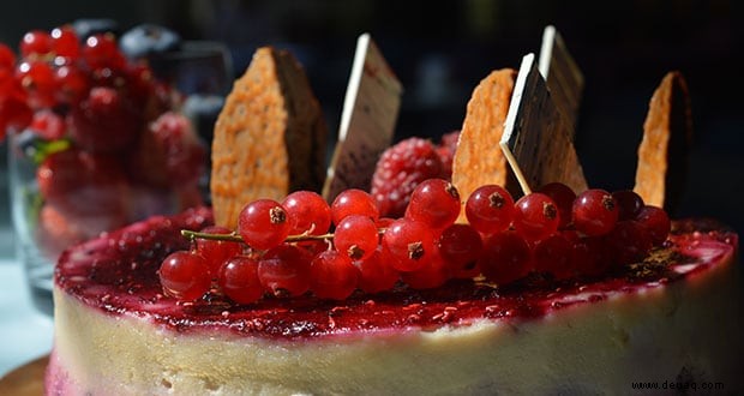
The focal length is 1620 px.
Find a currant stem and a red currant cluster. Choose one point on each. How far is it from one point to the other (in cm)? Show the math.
Currant stem: pixel (239, 238), depth ≈ 31.7 cm
Red currant cluster: pixel (412, 240), depth ≈ 31.1 cm
Difference across the image ≈ 3.4 cm
Depth difference = 31.7 - 31.1 = 0.6 cm
Distance = √(difference across the image² + depth difference²) = √(3.4² + 0.6²) = 3.5 cm
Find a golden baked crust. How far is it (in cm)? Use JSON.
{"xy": [265, 136], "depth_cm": 36.8}
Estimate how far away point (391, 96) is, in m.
0.40
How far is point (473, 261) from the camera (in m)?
0.32
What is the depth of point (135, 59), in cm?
47.3
